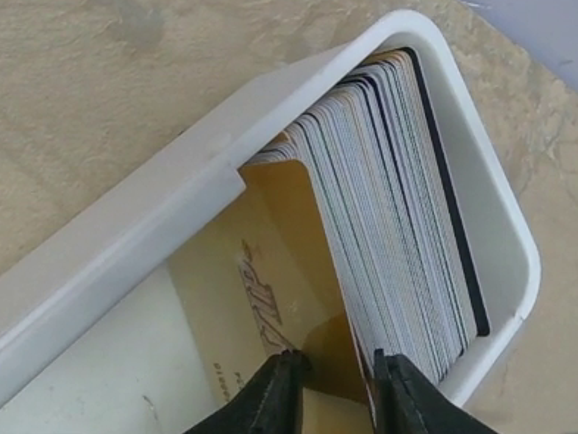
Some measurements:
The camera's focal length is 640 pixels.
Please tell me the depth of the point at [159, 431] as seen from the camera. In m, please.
Roughly 0.182 m.
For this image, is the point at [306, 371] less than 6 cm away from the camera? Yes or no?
No.
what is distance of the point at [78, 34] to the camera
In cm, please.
Roughly 17.1 cm.
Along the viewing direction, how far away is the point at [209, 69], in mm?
Roughly 193 mm.
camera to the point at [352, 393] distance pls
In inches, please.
Roughly 5.2 in.
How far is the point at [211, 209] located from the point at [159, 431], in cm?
Roughly 8.5 cm.
